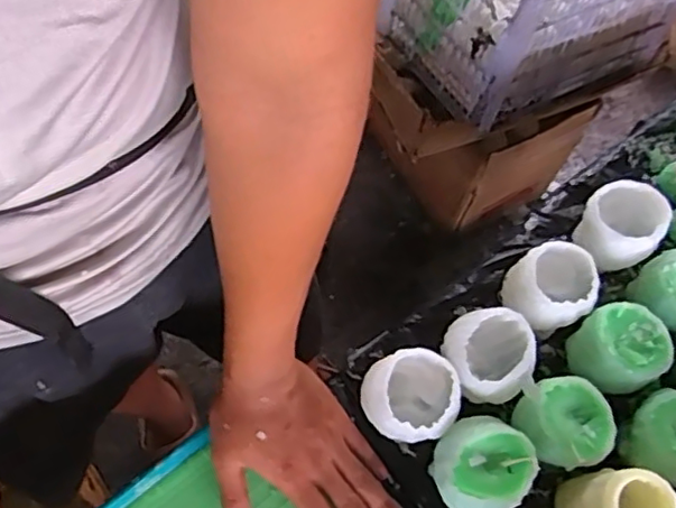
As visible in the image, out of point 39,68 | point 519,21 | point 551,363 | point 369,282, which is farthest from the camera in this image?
point 369,282

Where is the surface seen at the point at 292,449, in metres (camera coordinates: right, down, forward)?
(-0.037, 0.153, 0.521)

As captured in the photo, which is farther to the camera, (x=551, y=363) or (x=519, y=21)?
(x=519, y=21)

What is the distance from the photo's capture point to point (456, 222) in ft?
4.35

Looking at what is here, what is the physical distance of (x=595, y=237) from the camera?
612mm

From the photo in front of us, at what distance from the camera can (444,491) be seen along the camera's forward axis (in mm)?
516

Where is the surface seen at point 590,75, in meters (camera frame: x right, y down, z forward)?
(0.385, -0.271, 1.077)

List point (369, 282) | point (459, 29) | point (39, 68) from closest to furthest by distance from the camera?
point (39, 68) < point (459, 29) < point (369, 282)

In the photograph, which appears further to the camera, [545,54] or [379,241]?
[379,241]

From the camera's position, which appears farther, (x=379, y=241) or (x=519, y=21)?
(x=379, y=241)

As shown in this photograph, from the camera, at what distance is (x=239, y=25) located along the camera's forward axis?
0.969ft

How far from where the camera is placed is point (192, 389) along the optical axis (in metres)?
1.23

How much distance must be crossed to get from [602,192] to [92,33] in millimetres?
471

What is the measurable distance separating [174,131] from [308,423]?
249 millimetres

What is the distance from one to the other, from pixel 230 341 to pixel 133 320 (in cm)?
8.4

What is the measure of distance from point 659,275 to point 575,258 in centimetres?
7.0

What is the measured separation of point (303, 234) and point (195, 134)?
0.12 m

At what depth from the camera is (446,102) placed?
104.3cm

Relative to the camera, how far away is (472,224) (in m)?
1.39

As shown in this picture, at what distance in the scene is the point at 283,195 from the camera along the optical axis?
0.38 metres

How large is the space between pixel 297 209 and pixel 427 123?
696 mm

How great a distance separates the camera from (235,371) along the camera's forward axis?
502mm

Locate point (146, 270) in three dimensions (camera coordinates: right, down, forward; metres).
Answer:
(-0.138, 0.013, 0.479)
